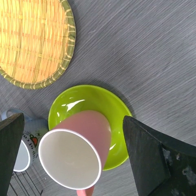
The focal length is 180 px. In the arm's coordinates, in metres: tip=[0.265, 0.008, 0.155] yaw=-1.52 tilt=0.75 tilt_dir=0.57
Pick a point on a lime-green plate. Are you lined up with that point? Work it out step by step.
Lime-green plate: pixel (81, 100)
Going straight down, the gripper lands at: (109, 91)
Error right in the picture ≈ -0.048 m
Error up in the picture ≈ -0.023 m
Picture right, in the arm's axes = (cos(yaw), sin(yaw)) = (cos(-1.52), sin(-1.52)) = (0.051, -0.999)
Picture up, in the arm's axes = (-sin(yaw), cos(yaw)) = (0.999, 0.051)
Move = error right × picture right + error up × picture up = -0.048 × (0.051, -0.999) + (-0.023) × (0.999, 0.051) = (-0.025, 0.047) m
New position = tip + move = (0.265, 0.008) + (-0.025, 0.047) = (0.240, 0.055) m
Distance to move = √((-0.025)² + 0.047²) = 0.053 m
Lined up (within 0.02 m)? 0.053 ≥ 0.02, so no
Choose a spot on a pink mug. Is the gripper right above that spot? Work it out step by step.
Pink mug: pixel (72, 154)
Going straight down, the gripper lands at: (109, 91)
Error right in the picture ≈ -0.030 m
Error up in the picture ≈ -0.079 m
Picture right, in the arm's axes = (cos(yaw), sin(yaw)) = (cos(-1.52), sin(-1.52)) = (0.051, -0.999)
Picture up, in the arm's axes = (-sin(yaw), cos(yaw)) = (0.999, 0.051)
Move = error right × picture right + error up × picture up = -0.030 × (0.051, -0.999) + (-0.079) × (0.999, 0.051) = (-0.080, 0.026) m
New position = tip + move = (0.265, 0.008) + (-0.080, 0.026) = (0.185, 0.034) m
Distance to move = √((-0.080)² + 0.026²) = 0.084 m
Lined up (within 0.02 m)? 0.084 ≥ 0.02, so no
